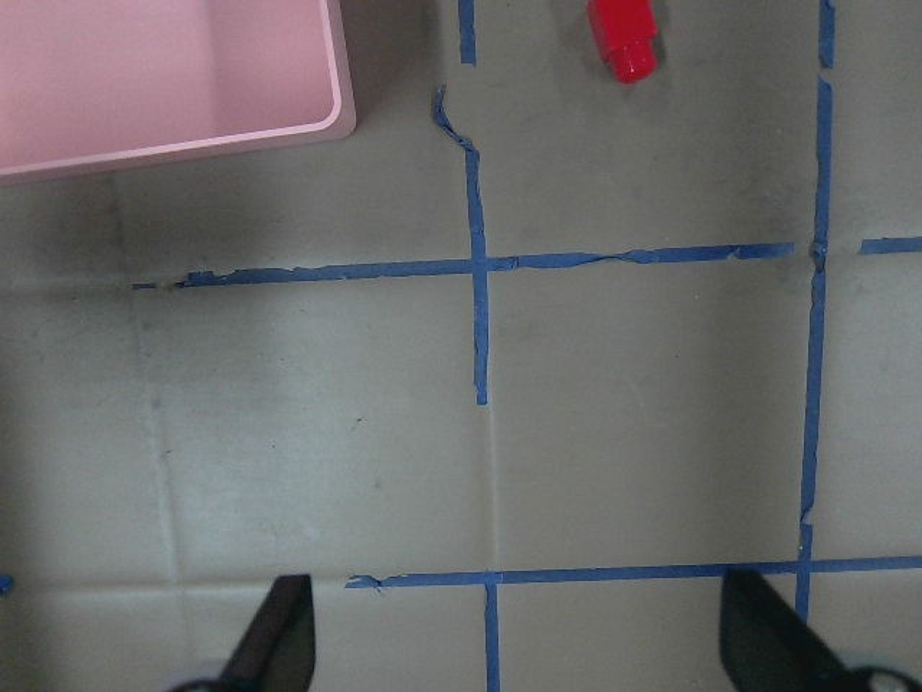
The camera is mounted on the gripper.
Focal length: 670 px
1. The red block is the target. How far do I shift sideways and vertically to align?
right: 0.086 metres / up: 0.227 metres
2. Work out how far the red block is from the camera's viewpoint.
~0.413 metres
